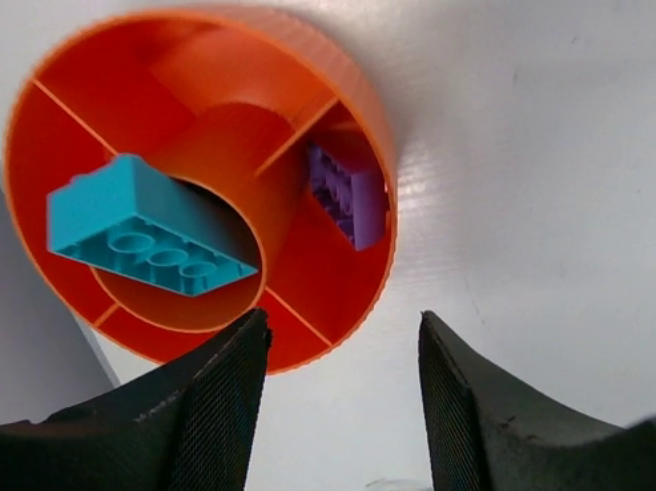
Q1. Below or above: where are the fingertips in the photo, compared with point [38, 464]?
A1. Above.

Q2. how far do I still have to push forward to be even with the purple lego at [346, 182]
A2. 73 millimetres.

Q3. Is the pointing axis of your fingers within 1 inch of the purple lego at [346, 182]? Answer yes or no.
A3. Yes.

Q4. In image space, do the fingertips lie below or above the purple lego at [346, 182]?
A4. Below.

